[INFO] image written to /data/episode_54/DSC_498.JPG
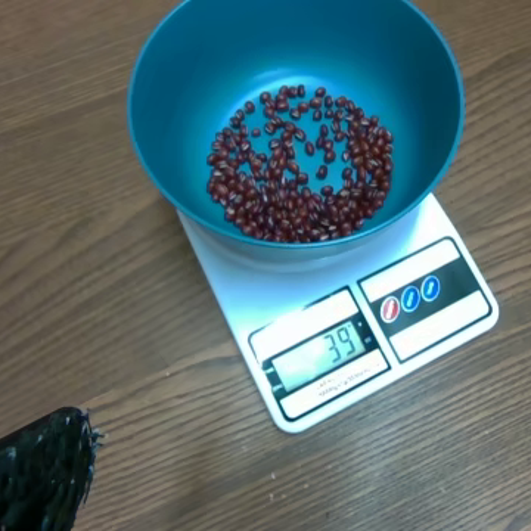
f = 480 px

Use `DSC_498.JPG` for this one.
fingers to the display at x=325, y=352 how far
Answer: That's about 18.8cm.
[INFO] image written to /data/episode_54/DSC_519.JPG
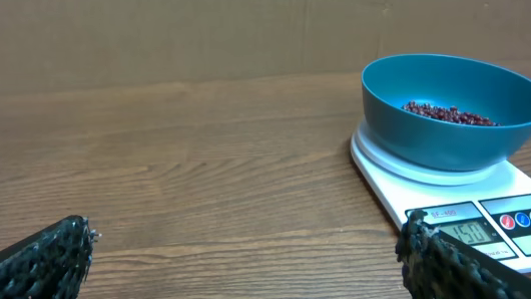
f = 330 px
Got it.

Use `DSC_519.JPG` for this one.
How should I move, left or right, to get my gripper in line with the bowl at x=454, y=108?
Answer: Going by the photo, right.
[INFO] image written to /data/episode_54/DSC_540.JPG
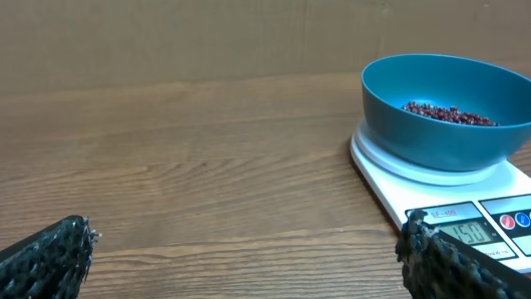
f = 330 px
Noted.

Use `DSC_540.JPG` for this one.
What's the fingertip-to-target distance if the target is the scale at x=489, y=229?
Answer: That's about 28.4cm.
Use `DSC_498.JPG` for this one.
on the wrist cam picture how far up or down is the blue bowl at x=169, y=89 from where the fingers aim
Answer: 4.4cm up relative to the gripper axis.
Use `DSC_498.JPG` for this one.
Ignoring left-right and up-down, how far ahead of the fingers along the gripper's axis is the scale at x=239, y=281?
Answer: Approx. 18.6cm.
